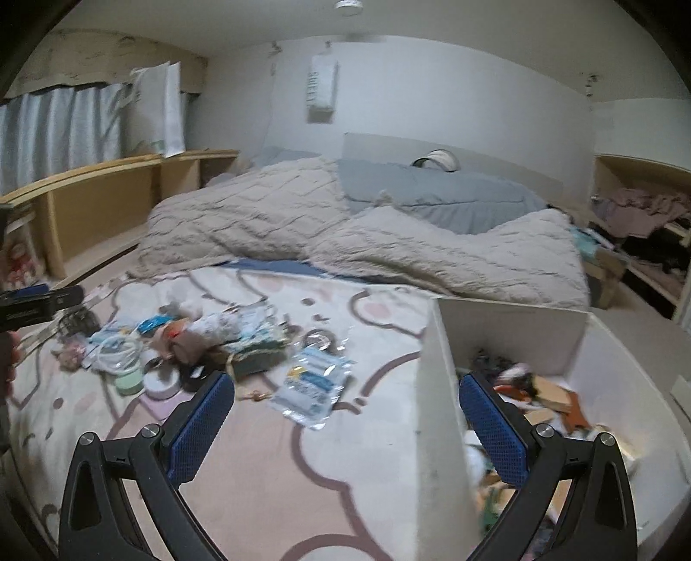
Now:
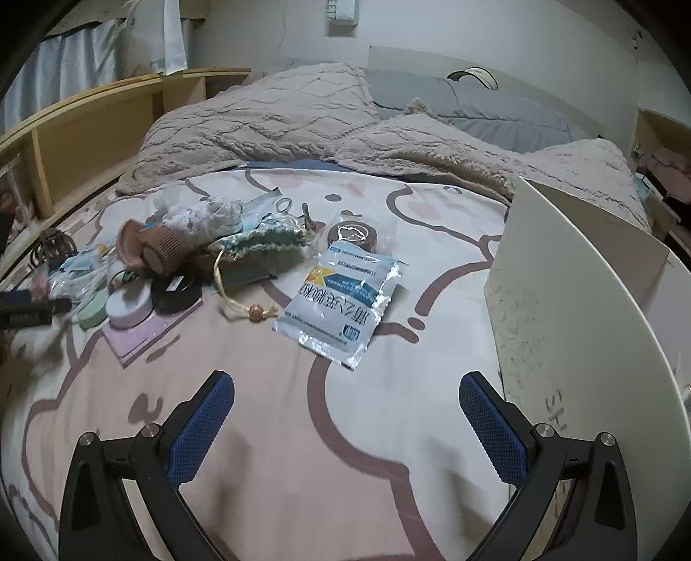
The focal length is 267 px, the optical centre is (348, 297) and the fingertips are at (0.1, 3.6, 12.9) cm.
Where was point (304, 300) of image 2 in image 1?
[287, 388]
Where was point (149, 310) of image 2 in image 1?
[178, 388]
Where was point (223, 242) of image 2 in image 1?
[232, 347]
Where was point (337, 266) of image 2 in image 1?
[307, 365]
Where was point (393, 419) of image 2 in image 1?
[342, 458]
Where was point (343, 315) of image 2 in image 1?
[311, 398]
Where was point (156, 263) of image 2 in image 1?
[182, 356]
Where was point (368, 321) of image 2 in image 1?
[327, 402]
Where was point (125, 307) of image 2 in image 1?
[161, 385]
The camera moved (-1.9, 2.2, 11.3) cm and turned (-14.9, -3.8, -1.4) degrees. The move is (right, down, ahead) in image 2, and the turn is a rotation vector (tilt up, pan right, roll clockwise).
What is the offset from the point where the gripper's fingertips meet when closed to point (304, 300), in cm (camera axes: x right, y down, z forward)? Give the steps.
In image 1: (287, 388)
Lens distortion: too large to triangulate
Depth: about 19.2 cm
Right of the camera = (x - centre x) * depth / focal length = (304 - 348) * 19.2 / 267 = -3.2 cm
Down from the camera = (y - centre y) * depth / focal length = (300 - 297) * 19.2 / 267 = 0.2 cm
Offset = (right, down, depth) - fingertips = (-3.2, 0.2, 19.2) - (0.1, 3.6, 12.9) = (-3.3, -3.4, 6.3) cm
Would closing now pinch that exact spot? no
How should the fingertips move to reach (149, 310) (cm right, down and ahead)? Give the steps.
In image 1: (178, 388)
Lens distortion: large, but it mostly cancels out here
Without the rotation = (178, 388) rotated by (14.9, 3.8, 1.4) degrees = (208, 310)
Disparity in x = 208 - 149 = 59 px
Pixels from centre = 208 - 348 = -140 px
Depth = (focal length * move right - pixels from centre * move ahead) / disparity = (267 * (-1.9) - (-140) * 11.3) / 59 = (-507.3 - (-1582)) / 59 = 1074.7 / 59 = 18.2 cm
Right of the camera: about -17.1 cm
Down from the camera: about 1.1 cm
Offset = (right, down, depth) - fingertips = (-17.1, 1.1, 18.2) - (0.1, 3.6, 12.9) = (-17.2, -2.5, 5.3) cm
Would closing now pinch that exact spot? no
